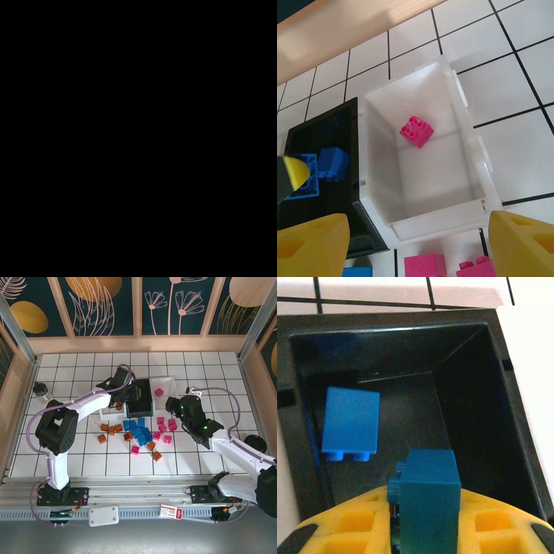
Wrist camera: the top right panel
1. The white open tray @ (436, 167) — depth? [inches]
11.2 inches
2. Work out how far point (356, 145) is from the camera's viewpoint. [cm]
25.2 centimetres
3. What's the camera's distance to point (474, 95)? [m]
0.314 metres
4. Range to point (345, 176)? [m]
0.336 metres
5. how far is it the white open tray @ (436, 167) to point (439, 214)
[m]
0.083 metres
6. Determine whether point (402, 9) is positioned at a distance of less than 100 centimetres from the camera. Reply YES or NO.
YES
